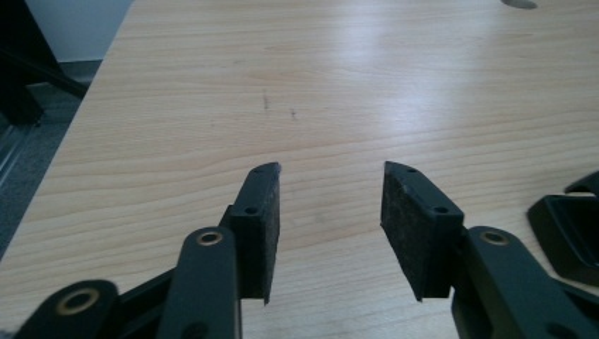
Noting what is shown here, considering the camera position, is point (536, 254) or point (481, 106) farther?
point (481, 106)

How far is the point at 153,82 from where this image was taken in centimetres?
27.6

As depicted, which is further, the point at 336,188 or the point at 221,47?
the point at 221,47

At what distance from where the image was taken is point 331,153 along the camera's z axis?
0.718 feet

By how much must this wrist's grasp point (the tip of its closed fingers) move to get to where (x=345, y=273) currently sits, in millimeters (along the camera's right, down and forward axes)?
(14, 46, 45)

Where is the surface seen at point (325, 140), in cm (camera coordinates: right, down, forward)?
(1.9, -2.1, 22.8)

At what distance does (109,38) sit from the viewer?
49.91 inches

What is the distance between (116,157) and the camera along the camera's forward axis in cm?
21.1

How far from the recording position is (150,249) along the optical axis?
164mm

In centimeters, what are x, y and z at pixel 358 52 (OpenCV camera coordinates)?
(6.2, -12.4, 32.5)

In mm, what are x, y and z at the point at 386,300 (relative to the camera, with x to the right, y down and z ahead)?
(42, 64, 149)

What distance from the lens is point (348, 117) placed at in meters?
0.247

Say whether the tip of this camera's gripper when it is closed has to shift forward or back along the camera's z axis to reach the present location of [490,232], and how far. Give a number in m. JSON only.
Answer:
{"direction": "back", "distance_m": 0.044}

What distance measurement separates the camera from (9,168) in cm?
102.0

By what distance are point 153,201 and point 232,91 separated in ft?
0.408

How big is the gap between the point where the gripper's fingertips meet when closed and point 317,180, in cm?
8.8

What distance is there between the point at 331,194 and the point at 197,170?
0.090 m

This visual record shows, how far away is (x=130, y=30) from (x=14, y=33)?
1063 millimetres

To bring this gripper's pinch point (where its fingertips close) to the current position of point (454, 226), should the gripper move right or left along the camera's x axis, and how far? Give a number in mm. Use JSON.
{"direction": "right", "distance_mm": 27}

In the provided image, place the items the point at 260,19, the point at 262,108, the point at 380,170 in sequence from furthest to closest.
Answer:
1. the point at 260,19
2. the point at 262,108
3. the point at 380,170

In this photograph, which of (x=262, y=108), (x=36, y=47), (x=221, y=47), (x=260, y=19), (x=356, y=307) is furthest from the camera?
(x=36, y=47)

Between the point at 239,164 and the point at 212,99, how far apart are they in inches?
3.22

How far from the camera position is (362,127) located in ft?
0.786

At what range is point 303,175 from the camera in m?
0.203

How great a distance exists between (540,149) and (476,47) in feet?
0.555

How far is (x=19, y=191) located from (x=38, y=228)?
3.541ft
